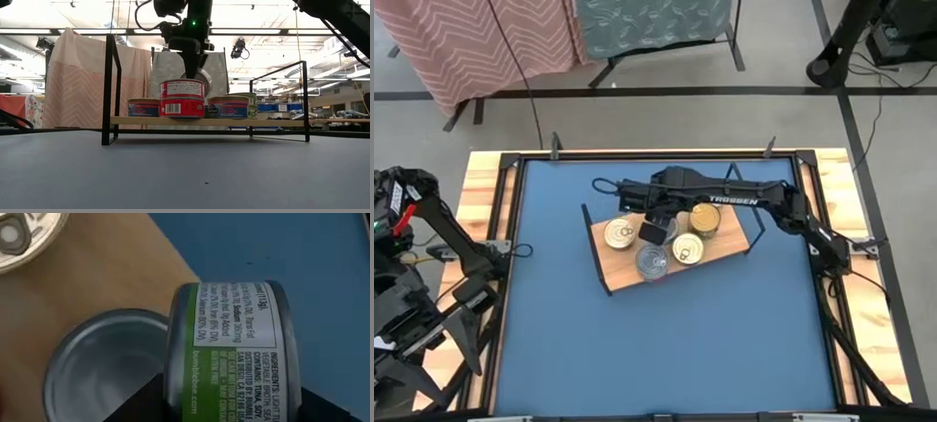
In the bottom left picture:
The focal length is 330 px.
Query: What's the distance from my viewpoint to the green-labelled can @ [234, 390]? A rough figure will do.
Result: 0.08 m
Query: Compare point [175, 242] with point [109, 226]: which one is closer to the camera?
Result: point [109, 226]
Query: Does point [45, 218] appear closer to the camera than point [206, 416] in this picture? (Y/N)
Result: N
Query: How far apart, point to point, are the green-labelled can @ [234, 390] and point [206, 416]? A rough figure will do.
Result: 0.01 m
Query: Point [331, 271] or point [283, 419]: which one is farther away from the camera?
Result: point [331, 271]
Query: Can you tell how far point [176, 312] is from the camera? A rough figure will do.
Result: 0.10 m
